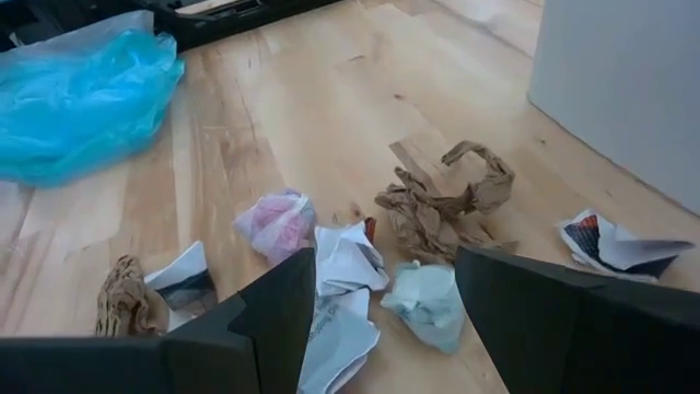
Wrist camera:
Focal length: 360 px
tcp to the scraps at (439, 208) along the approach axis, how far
0.110 m
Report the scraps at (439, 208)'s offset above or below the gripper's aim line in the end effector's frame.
down 0.028 m
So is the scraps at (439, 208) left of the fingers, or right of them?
right
